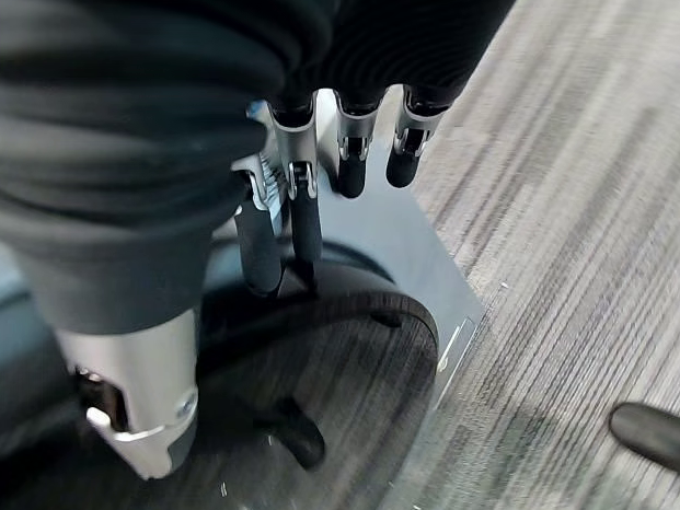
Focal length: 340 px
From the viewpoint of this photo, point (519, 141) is 61.3 centimeters away.
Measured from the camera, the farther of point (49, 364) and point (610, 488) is point (610, 488).
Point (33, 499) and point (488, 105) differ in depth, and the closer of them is point (33, 499).
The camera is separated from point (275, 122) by 11.3 centimeters.
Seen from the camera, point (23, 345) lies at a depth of 8.9 centimeters.
